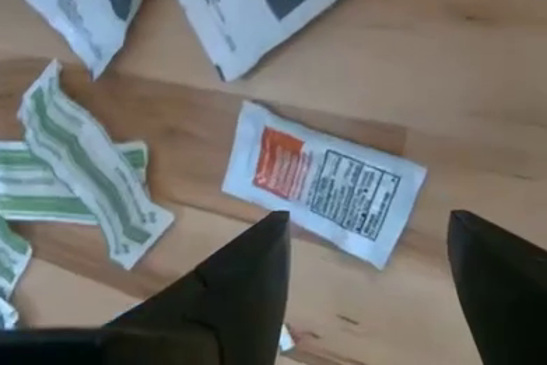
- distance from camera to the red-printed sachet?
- Somewhere near 141 mm.
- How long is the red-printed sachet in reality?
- Around 63 mm long.
